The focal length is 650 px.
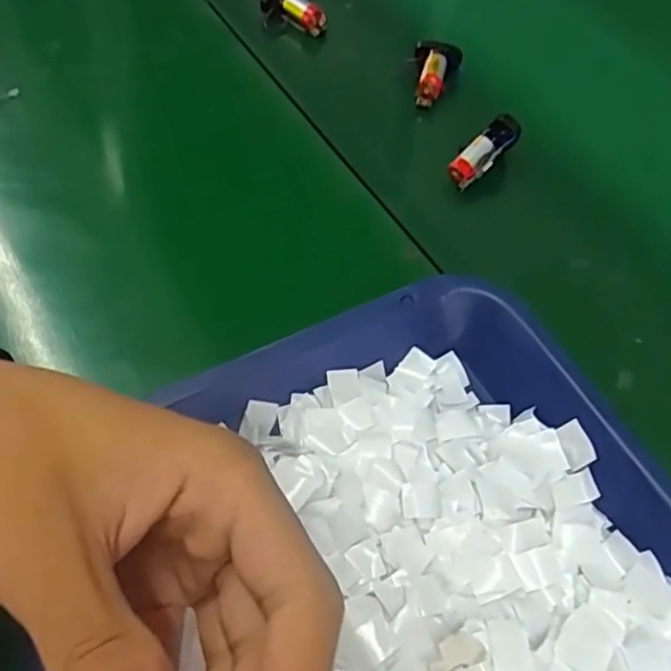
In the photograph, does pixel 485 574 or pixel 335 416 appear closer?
pixel 485 574

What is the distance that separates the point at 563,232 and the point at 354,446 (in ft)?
1.958

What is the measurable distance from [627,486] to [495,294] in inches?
4.14

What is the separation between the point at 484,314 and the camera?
0.324 m

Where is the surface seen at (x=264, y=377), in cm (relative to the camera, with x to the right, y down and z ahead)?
(-3.2, 1.9, 29.9)

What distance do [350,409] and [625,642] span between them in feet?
0.475

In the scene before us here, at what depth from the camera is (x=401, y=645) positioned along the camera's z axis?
0.251 m

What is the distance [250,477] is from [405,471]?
0.461ft

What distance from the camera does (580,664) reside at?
0.251 m

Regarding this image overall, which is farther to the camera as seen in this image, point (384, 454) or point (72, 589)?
point (384, 454)

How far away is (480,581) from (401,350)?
0.369ft

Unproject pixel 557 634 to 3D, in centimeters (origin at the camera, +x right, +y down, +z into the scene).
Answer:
(8.7, 11.8, 25.6)

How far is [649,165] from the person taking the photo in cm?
71.9

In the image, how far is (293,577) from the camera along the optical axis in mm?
145

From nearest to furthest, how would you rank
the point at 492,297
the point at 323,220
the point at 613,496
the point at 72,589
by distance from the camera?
the point at 72,589, the point at 613,496, the point at 492,297, the point at 323,220

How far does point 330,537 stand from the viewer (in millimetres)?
266

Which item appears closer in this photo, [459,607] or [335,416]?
[459,607]

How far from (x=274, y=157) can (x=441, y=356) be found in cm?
50.3

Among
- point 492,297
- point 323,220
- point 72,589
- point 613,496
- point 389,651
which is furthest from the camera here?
point 323,220

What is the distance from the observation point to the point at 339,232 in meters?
0.845

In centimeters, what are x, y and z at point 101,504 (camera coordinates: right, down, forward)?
(-5.4, 3.9, 15.0)

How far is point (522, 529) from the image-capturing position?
10.89 inches

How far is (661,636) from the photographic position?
0.848ft
